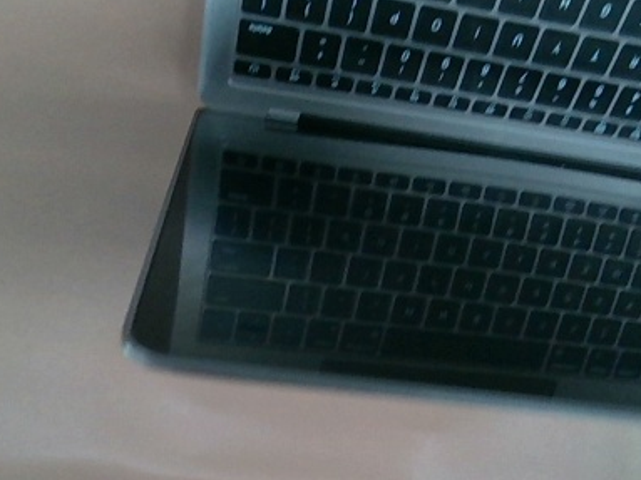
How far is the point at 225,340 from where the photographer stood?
0.240 meters

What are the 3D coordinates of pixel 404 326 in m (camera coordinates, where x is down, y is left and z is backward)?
(0.038, -0.036, -0.282)

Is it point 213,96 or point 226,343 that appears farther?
point 213,96

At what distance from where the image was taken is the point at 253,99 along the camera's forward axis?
0.306m

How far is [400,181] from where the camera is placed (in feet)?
1.049

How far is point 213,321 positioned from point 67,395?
0.221m

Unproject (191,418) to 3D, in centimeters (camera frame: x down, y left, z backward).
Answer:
(12.3, 8.8, -43.2)

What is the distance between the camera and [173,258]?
0.259 metres

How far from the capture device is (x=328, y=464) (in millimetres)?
468

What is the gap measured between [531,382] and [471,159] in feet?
0.374

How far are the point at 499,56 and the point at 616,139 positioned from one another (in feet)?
0.257

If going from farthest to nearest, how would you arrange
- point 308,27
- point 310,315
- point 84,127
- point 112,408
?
point 112,408
point 84,127
point 308,27
point 310,315

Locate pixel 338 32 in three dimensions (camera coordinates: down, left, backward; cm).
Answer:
(-9.0, -0.7, -29.2)

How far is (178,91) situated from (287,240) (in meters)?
0.089

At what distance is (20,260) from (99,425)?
142mm

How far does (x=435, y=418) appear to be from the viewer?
17.63 inches

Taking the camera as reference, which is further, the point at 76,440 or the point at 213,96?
the point at 76,440

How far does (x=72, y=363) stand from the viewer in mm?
396

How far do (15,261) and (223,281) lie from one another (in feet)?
0.524

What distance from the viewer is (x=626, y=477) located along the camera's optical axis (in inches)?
19.73

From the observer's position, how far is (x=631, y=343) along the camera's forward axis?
0.304 meters

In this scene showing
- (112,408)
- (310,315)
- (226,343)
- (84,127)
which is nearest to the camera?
(226,343)

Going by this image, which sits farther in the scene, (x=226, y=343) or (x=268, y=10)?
(x=268, y=10)
